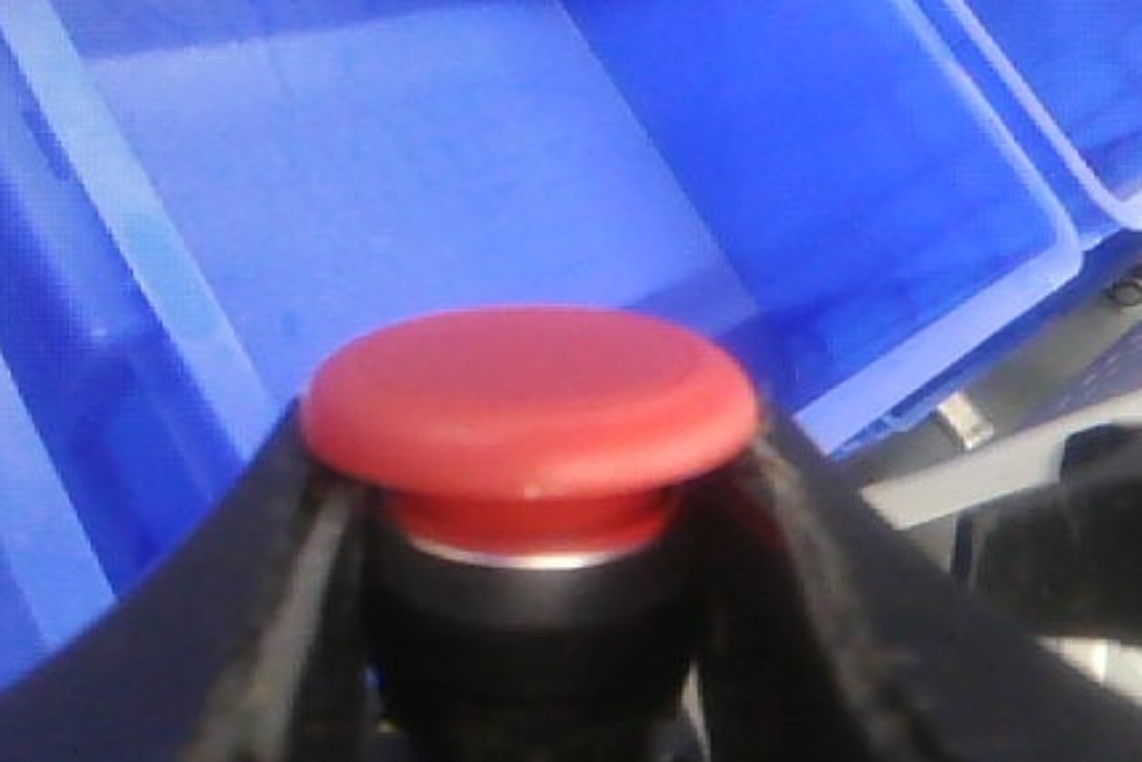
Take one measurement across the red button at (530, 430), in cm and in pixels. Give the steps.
Physical size ≈ 3.1 cm
Opposite edges: (304, 430), (754, 430)
Size in the image = 754 − 304 = 450 px
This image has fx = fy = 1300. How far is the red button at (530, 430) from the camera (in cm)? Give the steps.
Distance = focal length × physical size ÷ size in the image = 1300 × 3.1 ÷ 450 = 9.0 cm
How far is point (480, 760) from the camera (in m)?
0.09
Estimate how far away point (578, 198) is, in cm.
65.3
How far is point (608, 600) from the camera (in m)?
0.08
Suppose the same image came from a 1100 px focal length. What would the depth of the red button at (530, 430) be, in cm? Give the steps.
Distance = focal length × physical size ÷ size in the image = 1100 × 3.1 ÷ 450 = 7.6 cm
